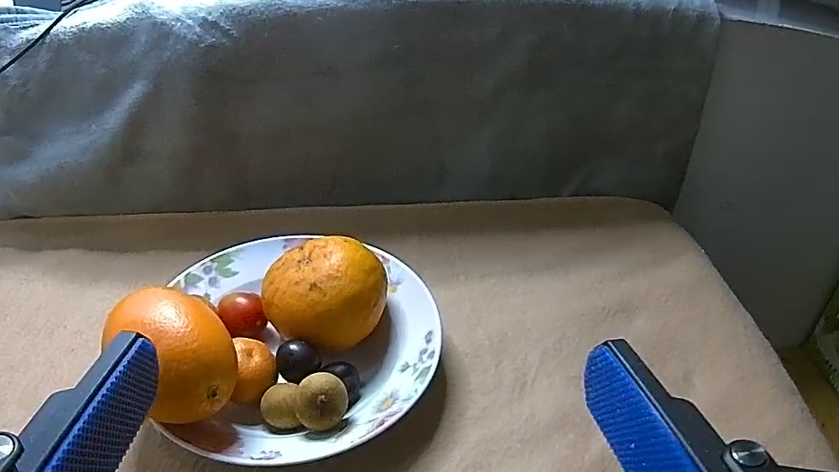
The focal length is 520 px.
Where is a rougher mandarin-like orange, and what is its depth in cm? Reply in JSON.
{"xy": [327, 289], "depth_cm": 27.4}
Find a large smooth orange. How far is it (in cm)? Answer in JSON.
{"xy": [175, 350], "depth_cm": 21.0}
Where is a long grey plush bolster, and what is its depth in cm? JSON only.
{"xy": [279, 82], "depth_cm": 36.4}
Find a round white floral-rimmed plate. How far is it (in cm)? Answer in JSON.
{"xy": [414, 334], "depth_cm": 28.8}
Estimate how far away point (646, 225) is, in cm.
38.6
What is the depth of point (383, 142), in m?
0.393
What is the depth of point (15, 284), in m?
0.363
